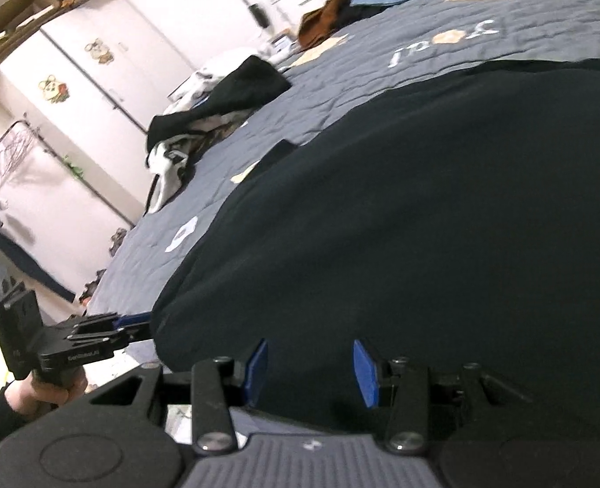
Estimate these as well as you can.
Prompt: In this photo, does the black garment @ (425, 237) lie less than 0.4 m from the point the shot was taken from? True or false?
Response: True

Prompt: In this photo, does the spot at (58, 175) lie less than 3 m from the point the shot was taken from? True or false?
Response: True

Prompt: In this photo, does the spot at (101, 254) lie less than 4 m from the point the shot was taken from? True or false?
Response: True

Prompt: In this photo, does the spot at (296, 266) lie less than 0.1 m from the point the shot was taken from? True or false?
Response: False

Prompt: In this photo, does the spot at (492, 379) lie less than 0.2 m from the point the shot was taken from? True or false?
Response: True

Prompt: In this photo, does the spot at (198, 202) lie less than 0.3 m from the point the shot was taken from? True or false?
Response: False

